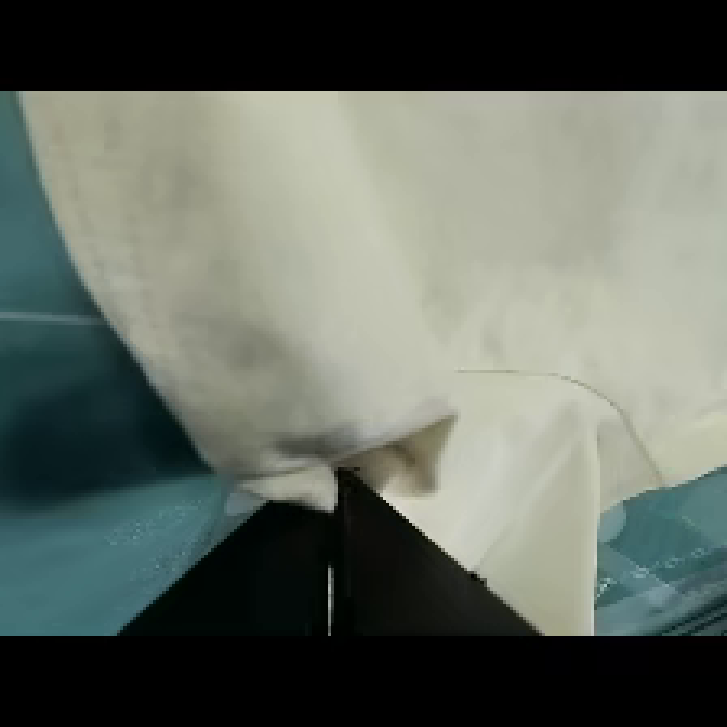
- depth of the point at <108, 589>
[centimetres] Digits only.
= 15.4
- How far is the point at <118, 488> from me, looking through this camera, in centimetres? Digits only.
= 14.0
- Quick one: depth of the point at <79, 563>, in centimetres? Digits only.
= 14.6
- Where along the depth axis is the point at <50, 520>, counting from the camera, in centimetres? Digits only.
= 13.6
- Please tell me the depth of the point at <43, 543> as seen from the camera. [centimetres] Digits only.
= 13.8
